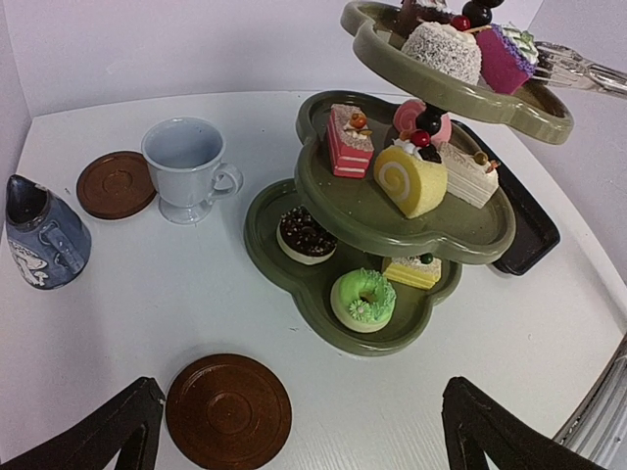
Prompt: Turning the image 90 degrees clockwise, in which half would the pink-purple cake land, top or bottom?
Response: bottom

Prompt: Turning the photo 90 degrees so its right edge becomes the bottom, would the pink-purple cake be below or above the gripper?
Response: below

